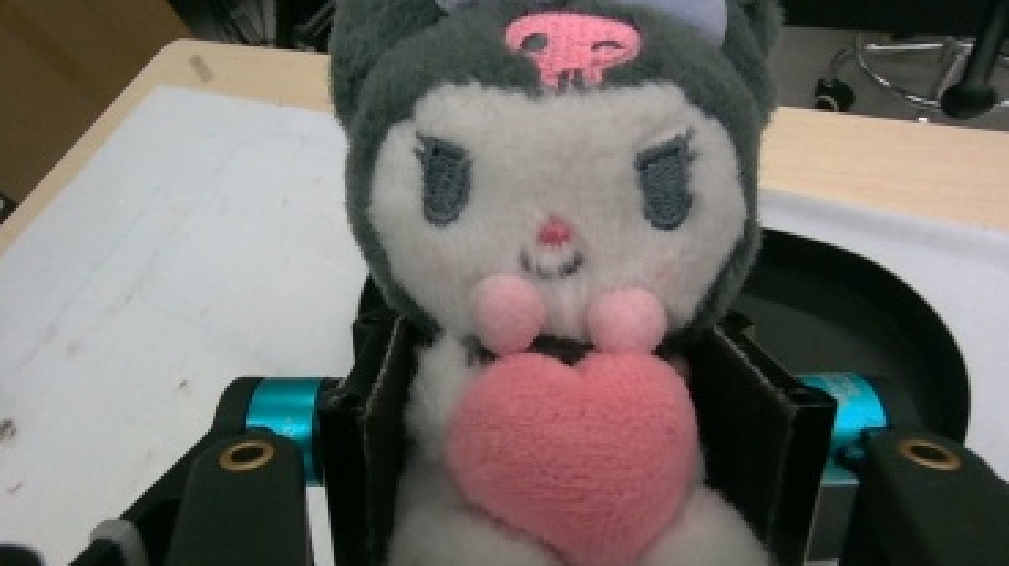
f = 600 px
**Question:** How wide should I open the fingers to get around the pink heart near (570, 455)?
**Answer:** Best guess: 2.9cm.

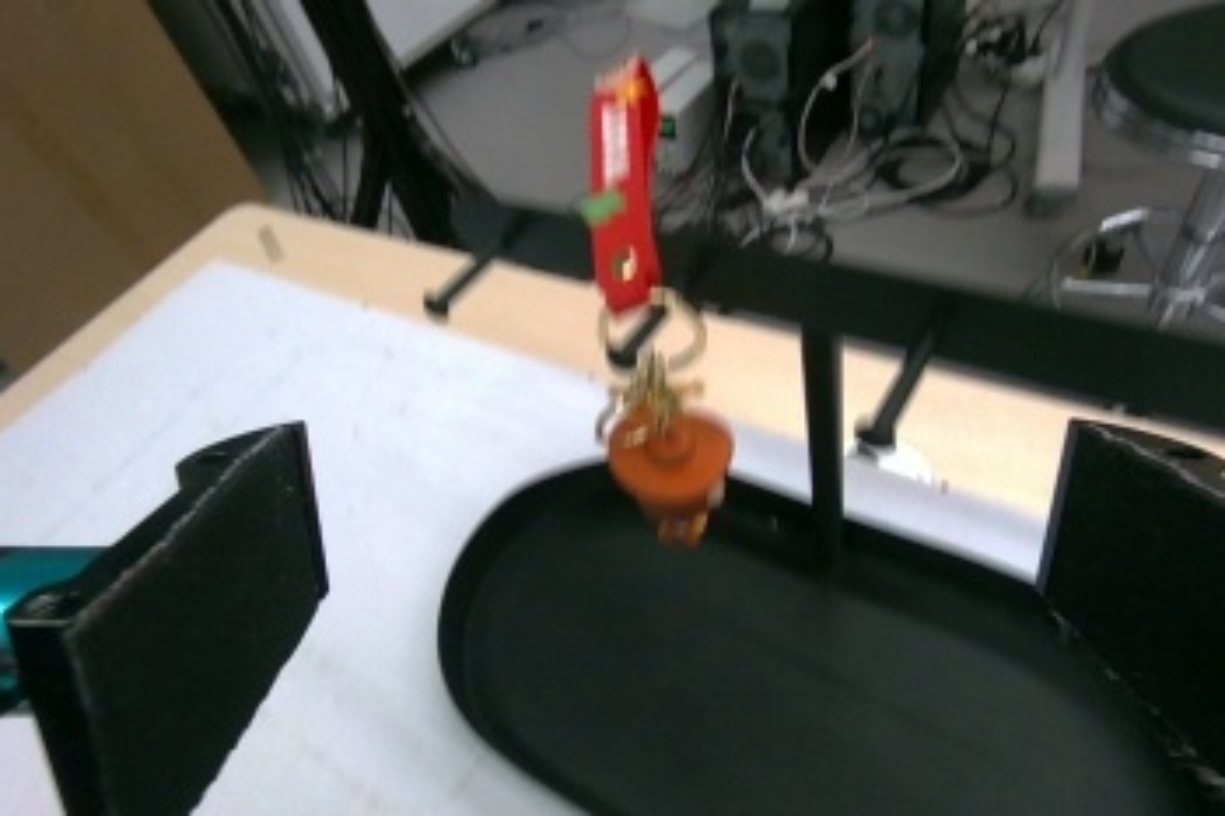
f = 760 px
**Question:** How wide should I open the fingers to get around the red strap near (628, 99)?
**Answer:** Best guess: 1.6cm.

